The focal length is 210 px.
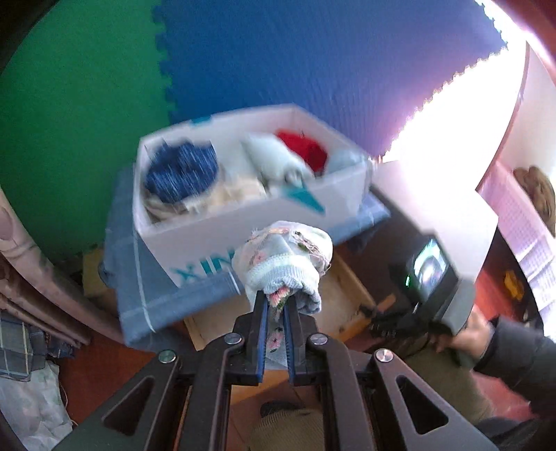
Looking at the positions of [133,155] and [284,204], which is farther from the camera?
[133,155]

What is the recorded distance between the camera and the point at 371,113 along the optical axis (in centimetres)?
61.1

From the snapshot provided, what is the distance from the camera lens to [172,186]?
0.758 ft

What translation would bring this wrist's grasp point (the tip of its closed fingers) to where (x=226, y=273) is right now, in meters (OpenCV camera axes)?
(-0.068, 0.016, 0.165)

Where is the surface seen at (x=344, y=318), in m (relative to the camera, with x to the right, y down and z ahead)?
(0.169, 0.195, 0.474)

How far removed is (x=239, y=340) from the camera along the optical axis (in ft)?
0.25

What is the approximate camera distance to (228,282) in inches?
11.38

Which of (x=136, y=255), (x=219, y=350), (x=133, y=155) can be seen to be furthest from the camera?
(x=133, y=155)

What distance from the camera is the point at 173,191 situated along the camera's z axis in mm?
232

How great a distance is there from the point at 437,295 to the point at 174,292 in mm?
348

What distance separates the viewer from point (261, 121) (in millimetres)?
377

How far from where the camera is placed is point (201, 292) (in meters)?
0.28

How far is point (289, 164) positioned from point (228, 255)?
0.15 meters

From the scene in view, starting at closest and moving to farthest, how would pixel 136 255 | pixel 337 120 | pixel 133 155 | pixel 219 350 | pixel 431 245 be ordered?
pixel 219 350 < pixel 431 245 < pixel 136 255 < pixel 133 155 < pixel 337 120

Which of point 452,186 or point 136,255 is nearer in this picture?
point 136,255

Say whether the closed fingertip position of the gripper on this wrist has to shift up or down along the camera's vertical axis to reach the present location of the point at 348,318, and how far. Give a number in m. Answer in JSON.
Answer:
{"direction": "down", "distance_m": 0.161}

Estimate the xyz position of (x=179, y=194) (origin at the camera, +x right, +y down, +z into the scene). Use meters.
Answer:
(-0.115, -0.053, 0.238)

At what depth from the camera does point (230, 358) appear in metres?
0.07

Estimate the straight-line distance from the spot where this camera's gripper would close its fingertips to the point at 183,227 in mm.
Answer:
131

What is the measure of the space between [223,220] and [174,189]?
75 millimetres

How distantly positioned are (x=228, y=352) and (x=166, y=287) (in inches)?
9.81

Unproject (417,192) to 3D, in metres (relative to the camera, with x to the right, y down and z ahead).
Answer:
(0.390, -0.127, 0.482)

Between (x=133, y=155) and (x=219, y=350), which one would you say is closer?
(x=219, y=350)

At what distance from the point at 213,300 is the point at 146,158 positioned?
25.7cm

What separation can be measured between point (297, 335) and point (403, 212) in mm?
461

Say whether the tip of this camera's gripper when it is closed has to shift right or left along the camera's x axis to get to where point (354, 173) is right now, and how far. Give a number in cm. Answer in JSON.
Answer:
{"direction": "right", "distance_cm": 11.1}

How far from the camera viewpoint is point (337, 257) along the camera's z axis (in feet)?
1.75
